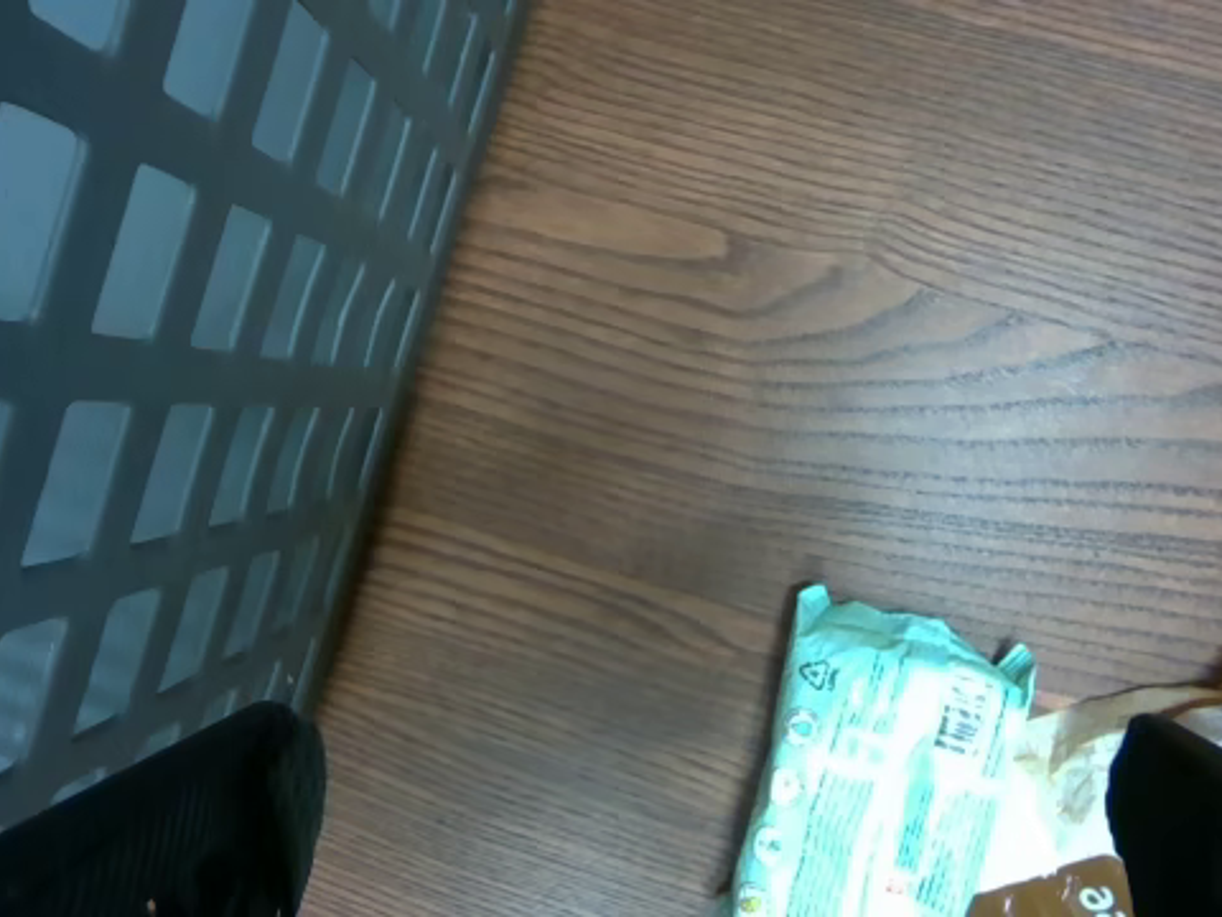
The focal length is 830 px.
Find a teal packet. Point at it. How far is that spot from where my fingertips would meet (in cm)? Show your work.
Where the fingertips would meet: pixel (694, 753), depth: about 9.5 cm
Teal packet: pixel (899, 714), depth: about 25.7 cm
Forward = object depth - fingertip depth = 25.7 - 9.5 = 16.2 cm
Right of the fingertips: about 6.2 cm
Down from the fingertips: about 4.5 cm
Straight-line distance = sqrt(forward^2 + right^2 + down^2) = sqrt(16.2^2 + 6.2^2 + 4.5^2) = 17.9 cm
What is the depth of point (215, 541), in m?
0.192
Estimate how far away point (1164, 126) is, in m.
0.271
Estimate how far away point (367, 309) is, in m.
0.236
